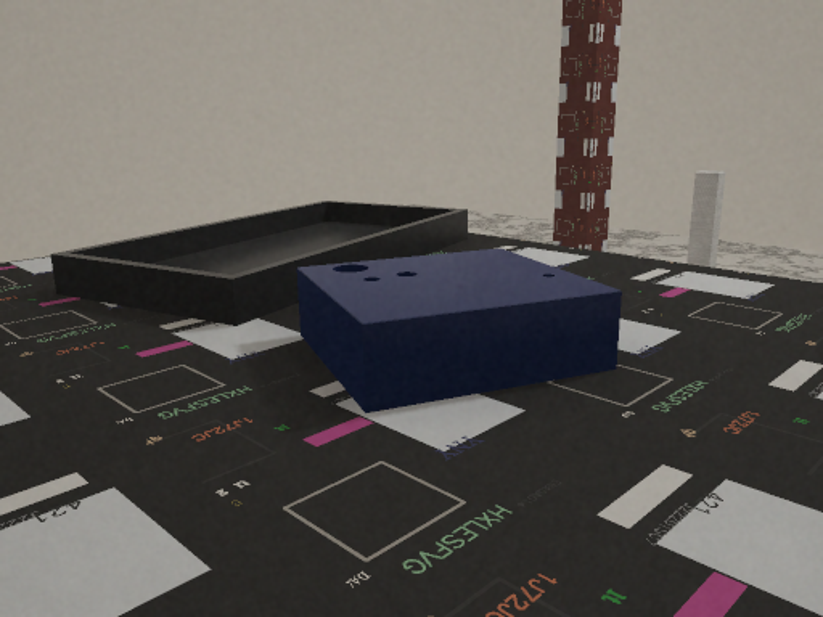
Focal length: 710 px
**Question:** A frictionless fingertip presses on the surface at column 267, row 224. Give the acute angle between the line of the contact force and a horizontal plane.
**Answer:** 1°

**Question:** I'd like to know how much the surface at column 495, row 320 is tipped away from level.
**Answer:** 90°

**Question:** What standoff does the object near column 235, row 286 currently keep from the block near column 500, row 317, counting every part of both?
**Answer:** 4.9 centimetres

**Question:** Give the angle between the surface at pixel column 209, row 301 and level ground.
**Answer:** 90°

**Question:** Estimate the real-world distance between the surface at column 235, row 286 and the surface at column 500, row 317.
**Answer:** 19.2 centimetres

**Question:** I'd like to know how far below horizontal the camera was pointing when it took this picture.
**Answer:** 16°

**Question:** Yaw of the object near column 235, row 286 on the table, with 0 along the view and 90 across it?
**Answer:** 30°

